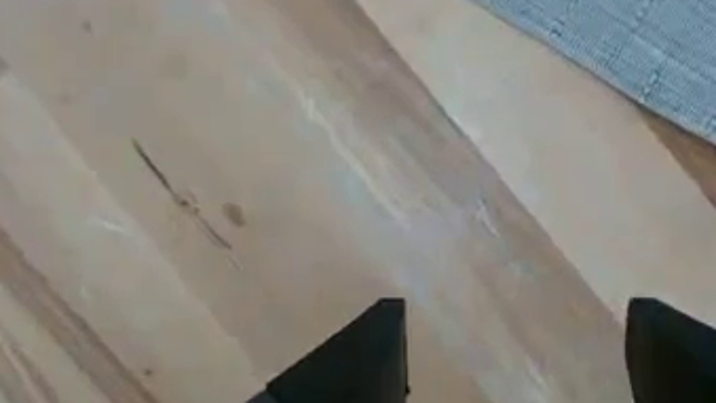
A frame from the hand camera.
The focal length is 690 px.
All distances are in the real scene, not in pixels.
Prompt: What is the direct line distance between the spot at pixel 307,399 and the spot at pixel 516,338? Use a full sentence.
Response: Taking depth into account, the spot at pixel 307,399 and the spot at pixel 516,338 are 13.2 centimeters apart.

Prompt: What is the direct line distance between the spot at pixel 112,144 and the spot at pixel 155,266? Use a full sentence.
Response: Taking depth into account, the spot at pixel 112,144 and the spot at pixel 155,266 are 3.6 centimeters apart.

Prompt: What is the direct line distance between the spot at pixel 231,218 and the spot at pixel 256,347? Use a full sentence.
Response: Taking depth into account, the spot at pixel 231,218 and the spot at pixel 256,347 are 3.6 centimeters apart.

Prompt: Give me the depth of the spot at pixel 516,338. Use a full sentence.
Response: The spot at pixel 516,338 is at a depth of 19.2 centimeters.

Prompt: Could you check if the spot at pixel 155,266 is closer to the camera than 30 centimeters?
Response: yes

